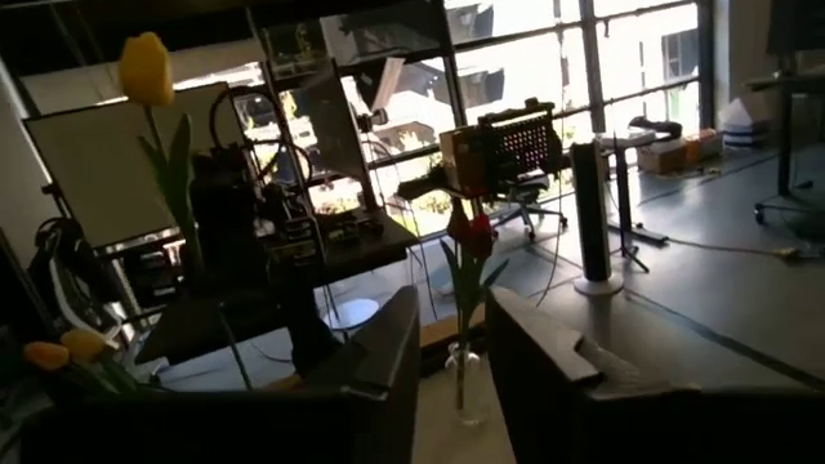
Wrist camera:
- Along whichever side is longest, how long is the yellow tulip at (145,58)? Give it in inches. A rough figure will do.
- 2 inches.
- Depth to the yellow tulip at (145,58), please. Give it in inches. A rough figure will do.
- 12 inches.
